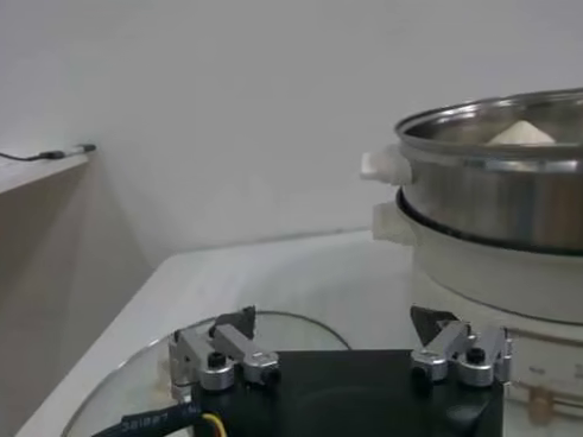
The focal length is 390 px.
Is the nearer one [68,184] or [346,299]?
[346,299]

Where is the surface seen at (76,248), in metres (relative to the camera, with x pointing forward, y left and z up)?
(0.776, 0.415, -0.059)

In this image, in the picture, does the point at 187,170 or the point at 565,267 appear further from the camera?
the point at 187,170

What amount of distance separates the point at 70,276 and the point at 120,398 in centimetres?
47.9

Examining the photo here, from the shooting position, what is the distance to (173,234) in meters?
0.748

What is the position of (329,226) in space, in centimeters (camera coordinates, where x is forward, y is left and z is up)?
(71.6, -7.1, -1.4)

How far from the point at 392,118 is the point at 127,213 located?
19.98 inches

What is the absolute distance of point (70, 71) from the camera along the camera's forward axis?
666 millimetres

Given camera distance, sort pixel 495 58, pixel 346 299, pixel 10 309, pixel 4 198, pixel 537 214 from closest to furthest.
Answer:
pixel 537 214 < pixel 346 299 < pixel 495 58 < pixel 4 198 < pixel 10 309

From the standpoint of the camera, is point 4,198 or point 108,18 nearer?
point 108,18

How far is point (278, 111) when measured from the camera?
2.150 feet

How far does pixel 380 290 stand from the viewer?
0.512 meters

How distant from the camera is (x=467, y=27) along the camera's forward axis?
0.577 metres

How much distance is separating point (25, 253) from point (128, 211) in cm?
23.7

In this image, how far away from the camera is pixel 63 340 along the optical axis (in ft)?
2.798

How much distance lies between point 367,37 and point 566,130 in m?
0.320

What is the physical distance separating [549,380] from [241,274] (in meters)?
0.439

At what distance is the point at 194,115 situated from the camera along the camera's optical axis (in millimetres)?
671

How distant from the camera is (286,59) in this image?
62.7 centimetres

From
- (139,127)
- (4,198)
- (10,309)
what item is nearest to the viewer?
(139,127)

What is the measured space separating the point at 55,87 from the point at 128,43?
153mm

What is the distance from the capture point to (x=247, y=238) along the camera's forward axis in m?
0.737

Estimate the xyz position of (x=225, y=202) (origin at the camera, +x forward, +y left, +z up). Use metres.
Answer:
(0.719, 0.120, 0.029)
